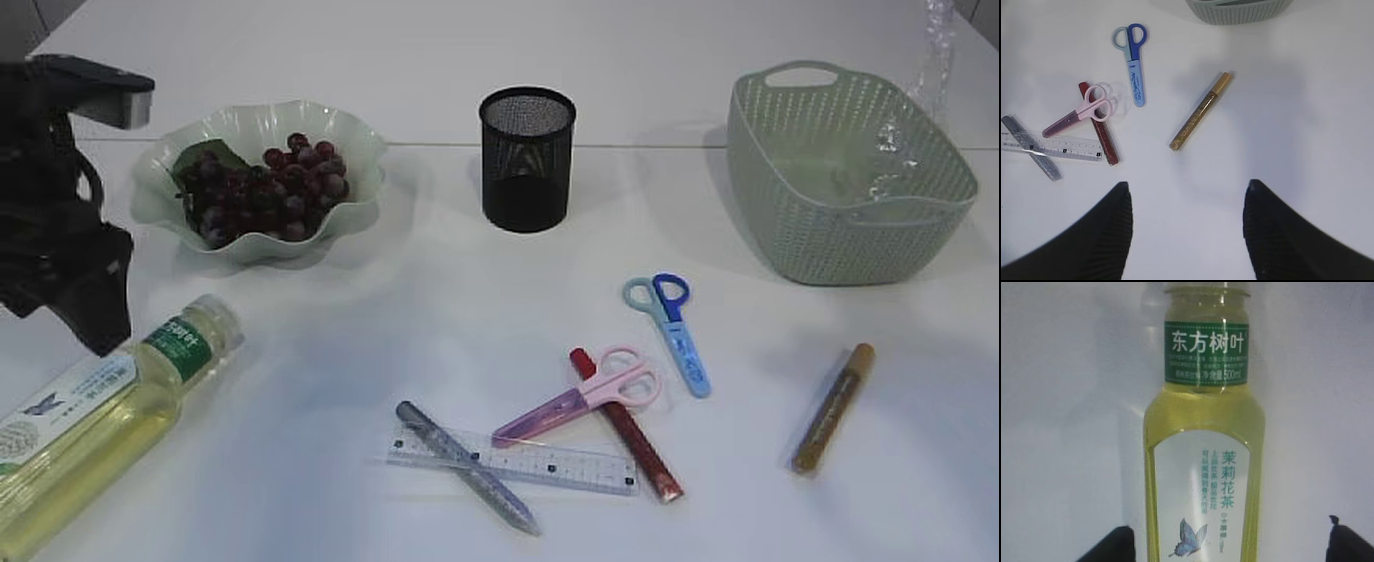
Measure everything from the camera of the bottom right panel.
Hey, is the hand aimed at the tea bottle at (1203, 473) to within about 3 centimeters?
yes
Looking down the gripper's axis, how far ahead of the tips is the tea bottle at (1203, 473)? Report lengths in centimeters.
5.3 centimeters
